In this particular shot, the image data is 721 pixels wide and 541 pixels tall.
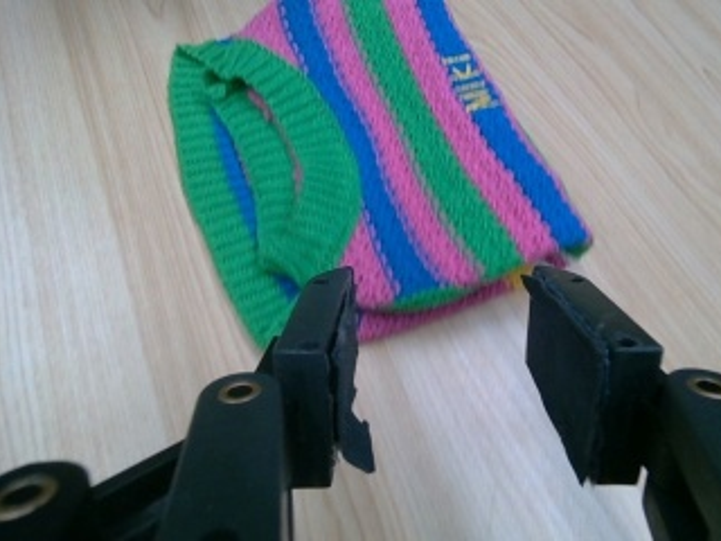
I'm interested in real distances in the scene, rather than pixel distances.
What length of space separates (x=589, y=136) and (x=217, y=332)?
0.204 m

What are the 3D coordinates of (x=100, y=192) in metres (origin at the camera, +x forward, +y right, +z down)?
(0.197, -0.100, -0.030)

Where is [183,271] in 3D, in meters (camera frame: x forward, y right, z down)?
(0.185, -0.064, 0.000)

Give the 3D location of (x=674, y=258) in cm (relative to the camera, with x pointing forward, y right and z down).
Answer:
(21.2, 14.4, -0.6)

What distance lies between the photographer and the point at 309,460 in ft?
0.239

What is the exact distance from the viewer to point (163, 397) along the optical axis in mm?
163

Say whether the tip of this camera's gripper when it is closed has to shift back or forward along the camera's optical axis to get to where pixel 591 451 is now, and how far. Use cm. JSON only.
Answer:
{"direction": "back", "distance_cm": 4.0}

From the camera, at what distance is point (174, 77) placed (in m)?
0.226

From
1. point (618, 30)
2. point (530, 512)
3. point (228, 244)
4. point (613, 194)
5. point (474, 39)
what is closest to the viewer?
point (530, 512)

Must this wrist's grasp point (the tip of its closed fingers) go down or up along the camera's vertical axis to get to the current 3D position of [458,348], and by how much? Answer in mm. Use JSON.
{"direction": "down", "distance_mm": 23}

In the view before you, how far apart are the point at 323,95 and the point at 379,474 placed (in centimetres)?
15.0

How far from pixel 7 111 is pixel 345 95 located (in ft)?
0.450

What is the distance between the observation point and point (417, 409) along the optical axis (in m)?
0.171

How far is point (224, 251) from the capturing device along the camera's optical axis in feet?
0.615

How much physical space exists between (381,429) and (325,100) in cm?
13.3

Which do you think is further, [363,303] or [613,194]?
[613,194]

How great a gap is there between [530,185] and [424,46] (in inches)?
3.22

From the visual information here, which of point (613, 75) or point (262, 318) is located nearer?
point (262, 318)

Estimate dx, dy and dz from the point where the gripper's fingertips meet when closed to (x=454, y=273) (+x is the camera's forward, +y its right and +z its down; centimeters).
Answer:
(5.6, 1.4, -0.5)

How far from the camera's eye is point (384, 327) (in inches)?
6.98

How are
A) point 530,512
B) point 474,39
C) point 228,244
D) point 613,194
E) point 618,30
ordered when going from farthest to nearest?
point 618,30 → point 474,39 → point 613,194 → point 228,244 → point 530,512

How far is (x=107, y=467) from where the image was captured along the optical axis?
15.3 cm

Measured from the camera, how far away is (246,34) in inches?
8.98

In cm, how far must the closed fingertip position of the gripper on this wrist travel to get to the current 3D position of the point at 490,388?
8.0

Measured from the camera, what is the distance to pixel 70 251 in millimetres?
185

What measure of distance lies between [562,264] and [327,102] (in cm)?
11.6
